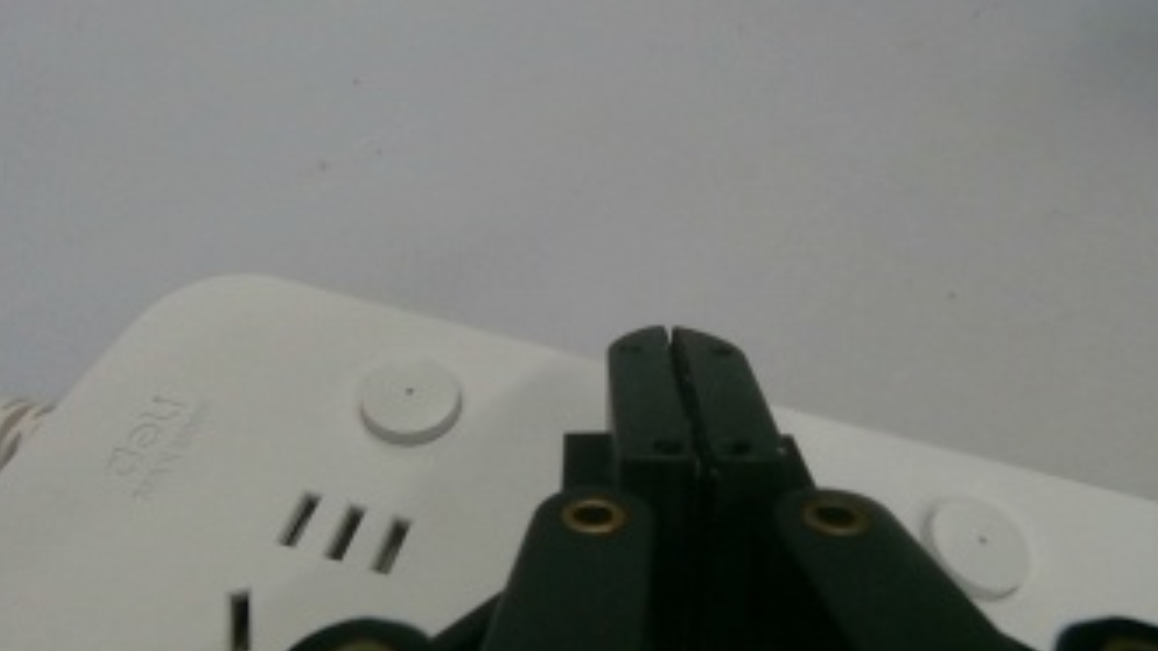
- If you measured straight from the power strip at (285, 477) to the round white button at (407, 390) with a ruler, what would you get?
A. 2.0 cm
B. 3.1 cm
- A
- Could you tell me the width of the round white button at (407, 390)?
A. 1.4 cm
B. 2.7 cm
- A
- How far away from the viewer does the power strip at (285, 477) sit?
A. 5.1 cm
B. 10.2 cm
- B
